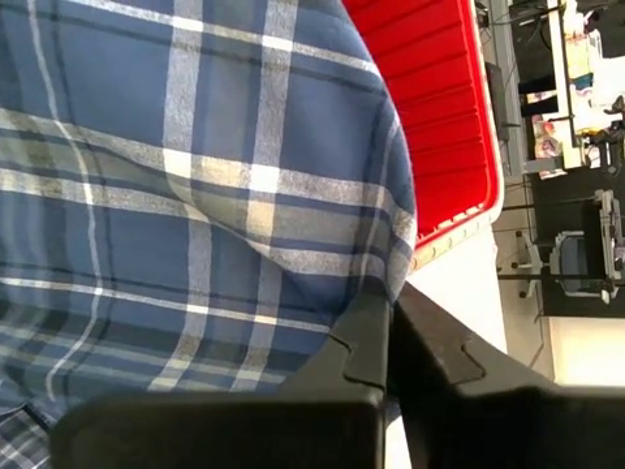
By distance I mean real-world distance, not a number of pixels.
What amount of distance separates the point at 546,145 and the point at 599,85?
1.452ft

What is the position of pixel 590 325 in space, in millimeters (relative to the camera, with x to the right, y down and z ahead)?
(2633, 859, 3850)

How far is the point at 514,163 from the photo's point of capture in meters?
2.464

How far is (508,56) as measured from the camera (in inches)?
95.58

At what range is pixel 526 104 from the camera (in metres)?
2.434

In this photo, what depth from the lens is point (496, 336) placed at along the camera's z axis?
1092 mm

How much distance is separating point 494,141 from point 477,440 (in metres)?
0.482

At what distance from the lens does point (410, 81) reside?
20.16 inches

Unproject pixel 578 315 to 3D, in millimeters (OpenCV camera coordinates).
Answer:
(2574, 788, 3939)

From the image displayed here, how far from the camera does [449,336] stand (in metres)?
0.072

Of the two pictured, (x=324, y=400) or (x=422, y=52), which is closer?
(x=324, y=400)

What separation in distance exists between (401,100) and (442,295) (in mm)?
477

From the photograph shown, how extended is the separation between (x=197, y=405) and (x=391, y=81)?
54.7 cm

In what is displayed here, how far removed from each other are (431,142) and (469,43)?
4.58 inches

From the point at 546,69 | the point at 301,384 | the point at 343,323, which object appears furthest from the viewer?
the point at 546,69

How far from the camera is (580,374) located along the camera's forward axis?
386.2 cm

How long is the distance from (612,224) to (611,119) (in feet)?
2.075

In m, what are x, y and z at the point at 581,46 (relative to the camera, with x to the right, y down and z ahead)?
(1.496, -1.048, 2.261)

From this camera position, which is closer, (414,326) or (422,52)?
(414,326)

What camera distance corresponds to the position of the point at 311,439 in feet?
0.117

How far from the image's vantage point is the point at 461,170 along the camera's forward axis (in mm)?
495

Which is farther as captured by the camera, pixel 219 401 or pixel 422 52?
pixel 422 52

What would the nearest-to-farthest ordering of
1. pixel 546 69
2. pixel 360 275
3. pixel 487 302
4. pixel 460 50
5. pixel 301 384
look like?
1. pixel 301 384
2. pixel 360 275
3. pixel 460 50
4. pixel 487 302
5. pixel 546 69
